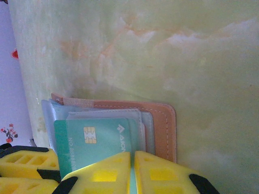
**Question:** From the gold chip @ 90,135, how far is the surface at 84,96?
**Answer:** 6cm

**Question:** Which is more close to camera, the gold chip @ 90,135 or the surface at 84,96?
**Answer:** the gold chip @ 90,135

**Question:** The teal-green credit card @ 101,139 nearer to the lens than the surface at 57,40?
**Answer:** yes

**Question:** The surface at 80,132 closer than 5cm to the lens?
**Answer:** no

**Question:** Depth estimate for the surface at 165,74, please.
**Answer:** 8cm

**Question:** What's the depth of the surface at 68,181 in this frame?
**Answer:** 6cm

